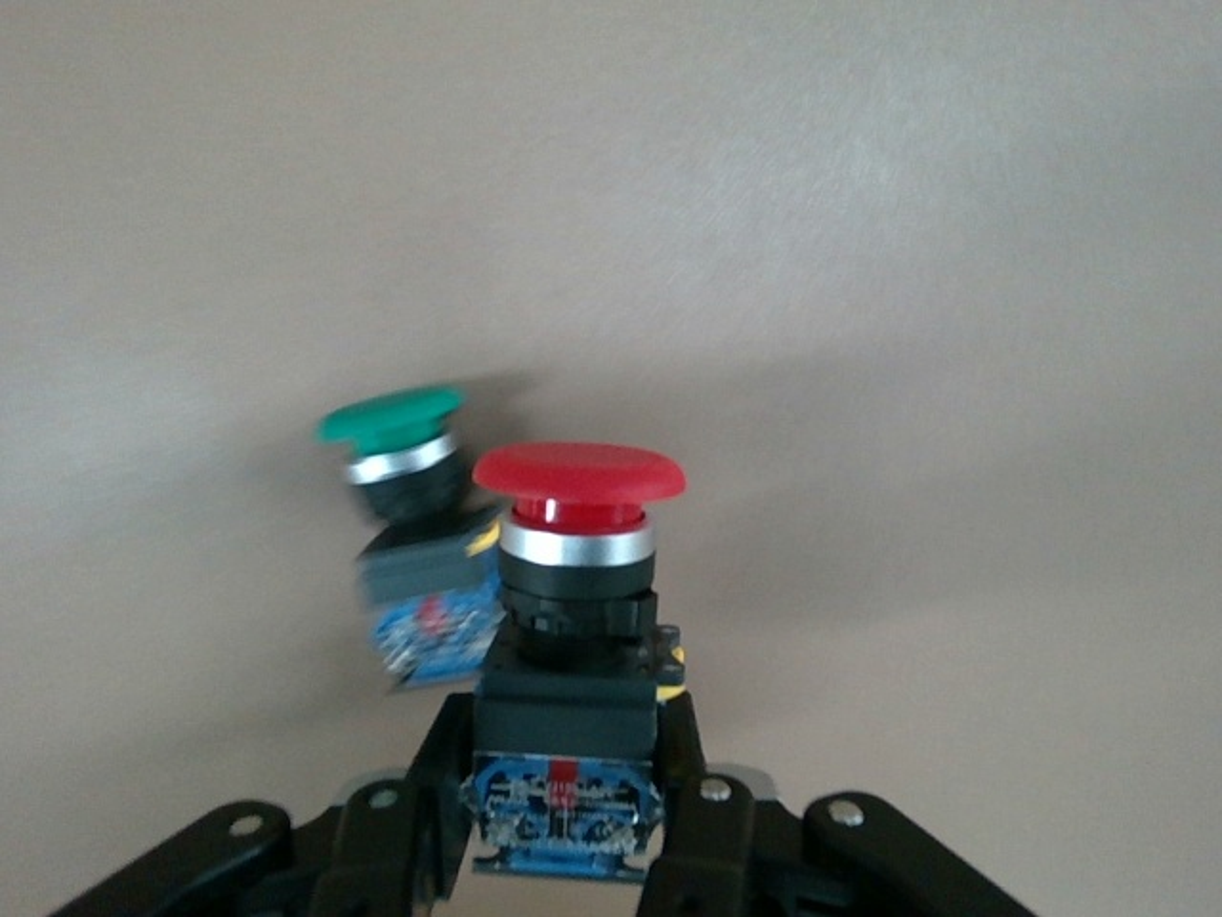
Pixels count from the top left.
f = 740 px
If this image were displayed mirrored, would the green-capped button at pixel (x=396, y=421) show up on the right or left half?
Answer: Right.
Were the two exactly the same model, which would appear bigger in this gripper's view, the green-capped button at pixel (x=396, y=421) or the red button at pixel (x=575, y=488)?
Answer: The red button.
